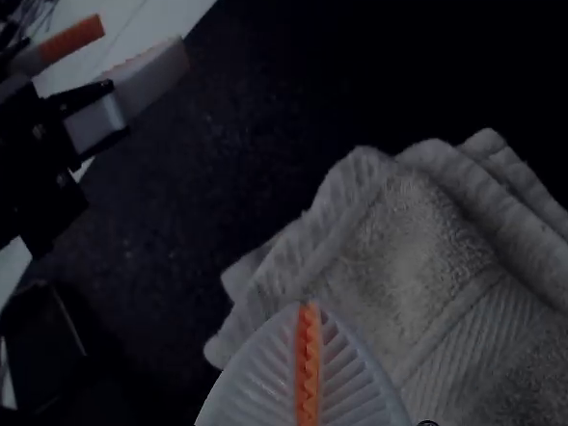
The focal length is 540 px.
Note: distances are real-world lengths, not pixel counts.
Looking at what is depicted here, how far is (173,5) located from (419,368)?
16.97 inches

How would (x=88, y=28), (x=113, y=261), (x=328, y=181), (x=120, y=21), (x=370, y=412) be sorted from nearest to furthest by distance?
1. (x=370, y=412)
2. (x=328, y=181)
3. (x=88, y=28)
4. (x=113, y=261)
5. (x=120, y=21)

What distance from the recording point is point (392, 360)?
0.519 feet

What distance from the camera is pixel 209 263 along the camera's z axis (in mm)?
282

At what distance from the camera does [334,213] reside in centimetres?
17.1

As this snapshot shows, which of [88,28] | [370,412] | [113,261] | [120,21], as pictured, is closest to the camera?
[370,412]

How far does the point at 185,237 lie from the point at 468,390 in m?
0.201

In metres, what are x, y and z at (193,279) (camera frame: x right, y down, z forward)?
(-0.049, 0.036, 0.286)

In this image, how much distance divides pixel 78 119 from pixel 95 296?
21.9cm

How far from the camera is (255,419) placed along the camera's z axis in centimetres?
10.5

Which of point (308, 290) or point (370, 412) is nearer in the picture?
point (370, 412)

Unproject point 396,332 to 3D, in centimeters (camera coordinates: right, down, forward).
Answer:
(3.5, 3.7, 16.1)

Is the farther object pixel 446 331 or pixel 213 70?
pixel 213 70

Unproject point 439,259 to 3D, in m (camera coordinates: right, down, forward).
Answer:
(0.047, 0.014, 0.157)

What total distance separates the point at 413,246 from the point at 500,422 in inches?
2.49

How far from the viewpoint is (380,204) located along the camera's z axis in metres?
0.170

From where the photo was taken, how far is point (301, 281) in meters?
0.174

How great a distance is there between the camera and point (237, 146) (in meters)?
0.304

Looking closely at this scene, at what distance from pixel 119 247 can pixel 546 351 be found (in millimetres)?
287

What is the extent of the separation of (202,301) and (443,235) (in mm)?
154

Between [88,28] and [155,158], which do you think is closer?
[88,28]

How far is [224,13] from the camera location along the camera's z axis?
38.1 centimetres

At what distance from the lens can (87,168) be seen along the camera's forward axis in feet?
1.424
